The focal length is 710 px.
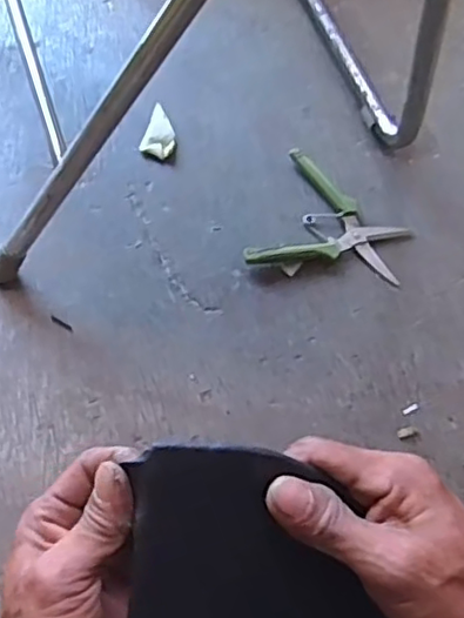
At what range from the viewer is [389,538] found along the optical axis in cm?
32.5

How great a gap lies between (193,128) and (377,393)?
1.168 feet

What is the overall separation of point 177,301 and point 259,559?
1.327ft

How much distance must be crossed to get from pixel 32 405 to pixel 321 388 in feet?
0.907

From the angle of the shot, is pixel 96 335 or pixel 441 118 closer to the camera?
pixel 96 335

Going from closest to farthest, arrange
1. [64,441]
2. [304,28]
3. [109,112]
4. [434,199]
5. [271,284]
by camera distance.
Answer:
[109,112] → [64,441] → [271,284] → [434,199] → [304,28]

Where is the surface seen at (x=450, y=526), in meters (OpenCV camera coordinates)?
(0.095, 0.097, 0.336)

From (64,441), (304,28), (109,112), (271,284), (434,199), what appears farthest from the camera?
(304,28)

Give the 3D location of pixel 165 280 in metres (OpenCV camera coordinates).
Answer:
(-0.071, -0.030, 0.727)

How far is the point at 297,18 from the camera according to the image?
2.982 ft

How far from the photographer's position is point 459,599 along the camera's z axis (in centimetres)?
32.3

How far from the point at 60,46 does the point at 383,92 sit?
384mm

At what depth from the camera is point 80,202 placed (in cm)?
75.4

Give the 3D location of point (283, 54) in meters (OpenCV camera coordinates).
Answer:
(0.059, -0.311, 0.888)

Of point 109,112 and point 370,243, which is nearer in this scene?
point 109,112

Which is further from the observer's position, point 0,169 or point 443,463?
point 0,169

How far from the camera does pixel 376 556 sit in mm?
320

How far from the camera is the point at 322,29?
0.879m

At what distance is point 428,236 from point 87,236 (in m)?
0.361

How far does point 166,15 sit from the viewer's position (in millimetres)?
489

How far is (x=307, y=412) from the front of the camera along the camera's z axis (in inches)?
26.93

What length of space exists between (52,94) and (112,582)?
630 mm

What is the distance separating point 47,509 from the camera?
0.341 metres
